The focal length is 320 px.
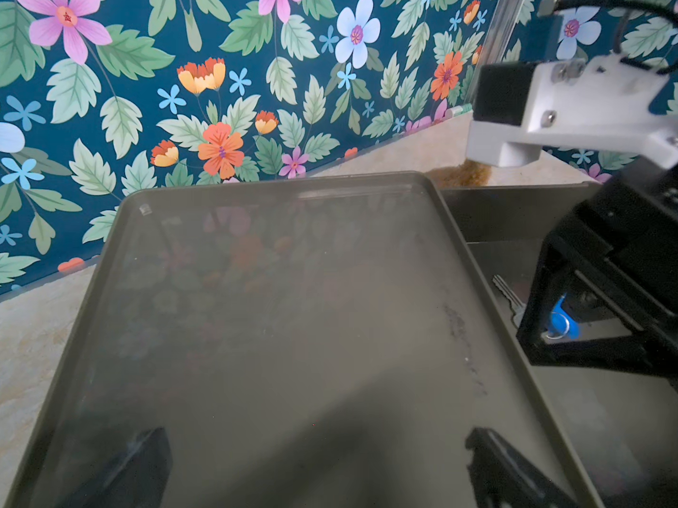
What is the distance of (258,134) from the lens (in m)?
0.511

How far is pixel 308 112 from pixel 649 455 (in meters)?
0.538

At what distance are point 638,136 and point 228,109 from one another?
1.508 feet

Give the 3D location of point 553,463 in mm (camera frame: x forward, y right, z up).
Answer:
(123, 81, -75)

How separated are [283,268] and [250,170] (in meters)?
0.414

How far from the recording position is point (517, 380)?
0.141 meters

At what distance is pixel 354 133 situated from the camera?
0.629 meters

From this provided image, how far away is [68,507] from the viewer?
60 millimetres

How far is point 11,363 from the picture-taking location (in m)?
0.339

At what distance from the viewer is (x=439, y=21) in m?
0.595

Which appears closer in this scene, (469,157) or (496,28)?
(469,157)

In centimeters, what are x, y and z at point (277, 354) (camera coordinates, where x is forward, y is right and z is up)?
(14.0, -2.8, -4.2)

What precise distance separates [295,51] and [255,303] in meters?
0.437

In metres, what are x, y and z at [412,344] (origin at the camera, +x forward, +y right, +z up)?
(0.147, 0.033, -0.039)

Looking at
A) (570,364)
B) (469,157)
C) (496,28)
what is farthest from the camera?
(496,28)

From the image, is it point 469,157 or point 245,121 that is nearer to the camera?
point 469,157

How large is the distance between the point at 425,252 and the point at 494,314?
0.047 m

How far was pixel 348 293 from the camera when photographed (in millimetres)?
162

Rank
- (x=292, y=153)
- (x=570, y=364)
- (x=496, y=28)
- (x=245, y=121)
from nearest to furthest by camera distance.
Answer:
(x=570, y=364) → (x=245, y=121) → (x=292, y=153) → (x=496, y=28)

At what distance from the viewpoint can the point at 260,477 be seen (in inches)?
4.62

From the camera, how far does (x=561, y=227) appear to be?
12.3 cm

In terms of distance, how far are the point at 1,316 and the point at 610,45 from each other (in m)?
0.981

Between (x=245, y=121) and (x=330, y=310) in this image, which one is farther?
(x=245, y=121)
